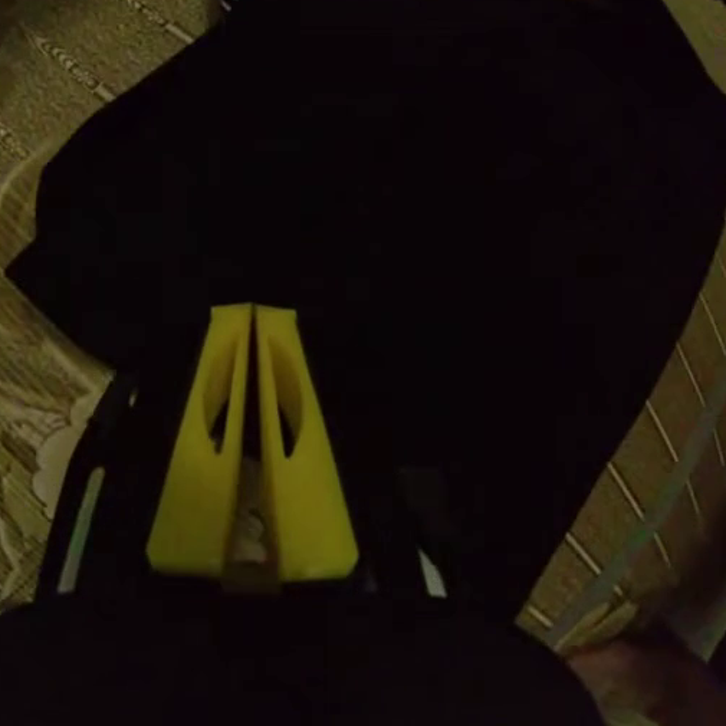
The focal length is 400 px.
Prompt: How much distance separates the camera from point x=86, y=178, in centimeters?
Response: approx. 14.4 cm

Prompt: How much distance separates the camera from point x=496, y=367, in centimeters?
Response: approx. 21.0 cm

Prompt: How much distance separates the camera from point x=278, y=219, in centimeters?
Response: approx. 17.5 cm

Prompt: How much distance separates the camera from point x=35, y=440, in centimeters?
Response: approx. 15.6 cm

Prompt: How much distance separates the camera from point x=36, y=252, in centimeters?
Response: approx. 14.1 cm

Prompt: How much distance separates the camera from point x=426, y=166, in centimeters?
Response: approx. 18.5 cm

